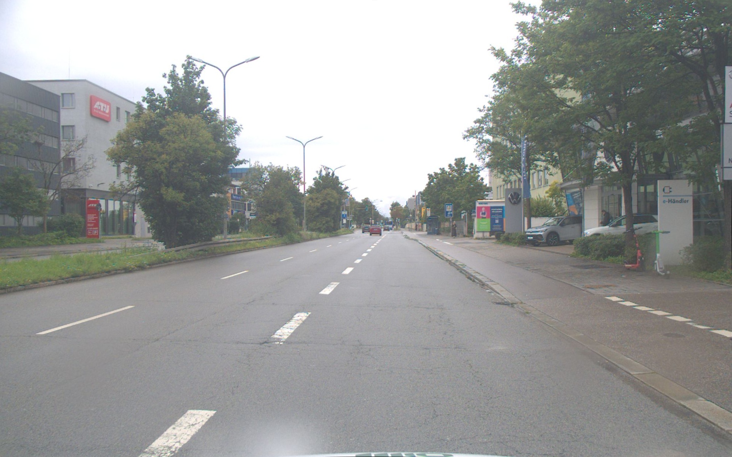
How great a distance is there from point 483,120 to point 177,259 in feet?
82.0

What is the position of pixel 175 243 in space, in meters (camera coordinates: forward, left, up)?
(25.14, 8.02, -0.72)

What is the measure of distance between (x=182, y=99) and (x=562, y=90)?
1605cm

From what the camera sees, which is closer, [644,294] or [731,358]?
[731,358]

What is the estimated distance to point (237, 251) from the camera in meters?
31.7

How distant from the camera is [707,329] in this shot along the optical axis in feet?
29.1

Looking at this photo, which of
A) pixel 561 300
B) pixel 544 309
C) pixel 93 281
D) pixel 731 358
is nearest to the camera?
pixel 731 358

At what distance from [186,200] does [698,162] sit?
19599mm

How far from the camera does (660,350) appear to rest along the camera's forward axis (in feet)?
25.1

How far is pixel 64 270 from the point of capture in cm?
1556

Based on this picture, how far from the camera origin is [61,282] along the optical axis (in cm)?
1505

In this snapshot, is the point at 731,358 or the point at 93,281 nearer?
the point at 731,358

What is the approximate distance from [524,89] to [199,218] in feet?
48.3

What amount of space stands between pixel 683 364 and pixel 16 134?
1724 inches

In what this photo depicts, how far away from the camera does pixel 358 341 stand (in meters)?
8.17

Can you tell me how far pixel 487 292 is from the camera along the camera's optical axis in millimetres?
15165

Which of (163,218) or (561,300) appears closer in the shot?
(561,300)

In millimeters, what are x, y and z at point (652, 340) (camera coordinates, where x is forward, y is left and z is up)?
(8348, -3803, -1499)

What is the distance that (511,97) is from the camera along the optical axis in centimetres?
2434

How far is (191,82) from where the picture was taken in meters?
27.5

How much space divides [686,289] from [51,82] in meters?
63.8

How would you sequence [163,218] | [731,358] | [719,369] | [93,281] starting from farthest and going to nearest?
[163,218] → [93,281] → [731,358] → [719,369]

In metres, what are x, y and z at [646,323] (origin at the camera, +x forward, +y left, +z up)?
(9.54, -4.26, -1.46)
